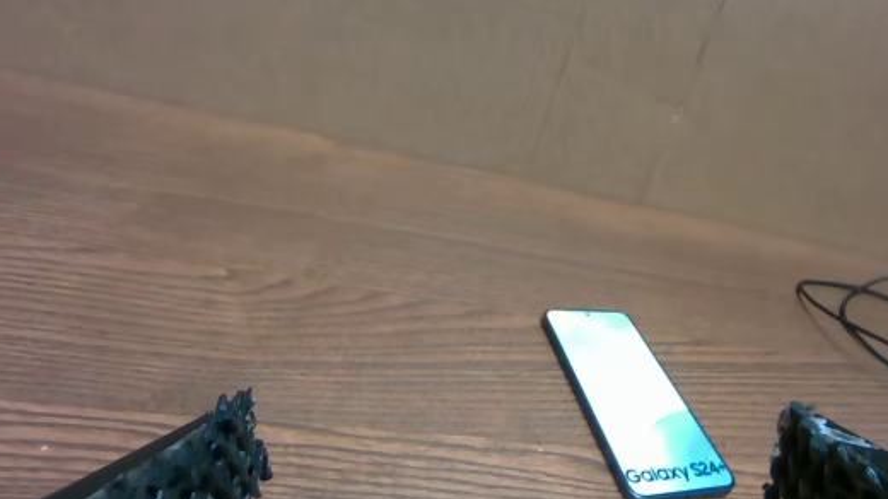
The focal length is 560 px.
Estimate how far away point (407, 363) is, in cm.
34.4
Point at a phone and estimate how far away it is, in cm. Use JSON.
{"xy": [661, 453], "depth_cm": 32.8}
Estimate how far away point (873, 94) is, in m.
0.65
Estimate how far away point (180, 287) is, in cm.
34.0
